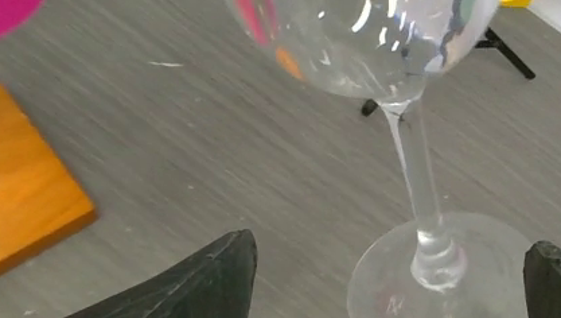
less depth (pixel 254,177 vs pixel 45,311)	pixel 45,311
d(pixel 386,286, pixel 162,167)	19cm
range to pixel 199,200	45cm
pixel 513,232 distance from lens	47cm
